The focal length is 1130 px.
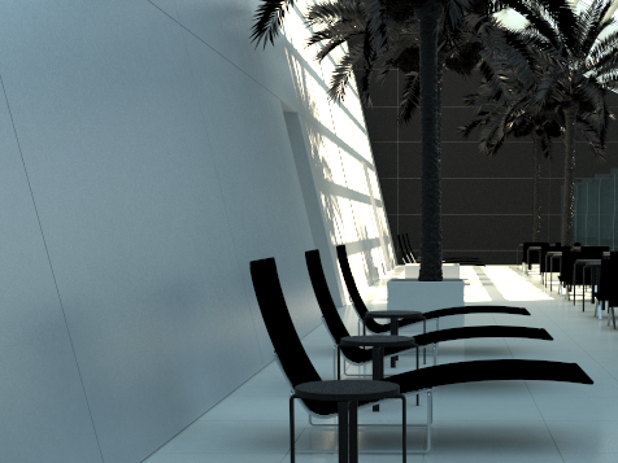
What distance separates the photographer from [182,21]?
11157mm

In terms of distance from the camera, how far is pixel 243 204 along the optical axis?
12002 millimetres

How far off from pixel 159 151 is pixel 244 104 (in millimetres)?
4891

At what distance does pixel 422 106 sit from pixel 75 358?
9814mm

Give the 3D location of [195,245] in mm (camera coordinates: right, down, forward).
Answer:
(-904, 128, 9338)

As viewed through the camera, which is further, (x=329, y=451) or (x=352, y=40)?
(x=352, y=40)

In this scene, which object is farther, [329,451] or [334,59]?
[334,59]

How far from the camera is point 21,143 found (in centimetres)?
605

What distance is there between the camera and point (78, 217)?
663cm

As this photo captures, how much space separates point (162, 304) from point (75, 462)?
2409mm

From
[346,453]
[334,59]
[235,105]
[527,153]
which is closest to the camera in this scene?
[346,453]

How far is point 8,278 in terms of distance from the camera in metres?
5.40

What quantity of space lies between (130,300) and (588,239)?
2530 cm

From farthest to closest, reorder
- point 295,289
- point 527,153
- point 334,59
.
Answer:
point 527,153
point 334,59
point 295,289

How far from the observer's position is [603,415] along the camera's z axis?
788 cm

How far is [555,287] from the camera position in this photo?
24817mm

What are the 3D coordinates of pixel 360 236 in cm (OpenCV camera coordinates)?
(118, 13, 2615)

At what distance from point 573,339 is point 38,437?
924 centimetres

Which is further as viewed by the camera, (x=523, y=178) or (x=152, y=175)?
(x=523, y=178)

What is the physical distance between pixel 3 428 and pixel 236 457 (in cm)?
203

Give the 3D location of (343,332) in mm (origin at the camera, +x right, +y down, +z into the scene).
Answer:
(298, 885, 9917)

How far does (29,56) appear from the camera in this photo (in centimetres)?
652

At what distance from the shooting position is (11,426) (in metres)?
4.99
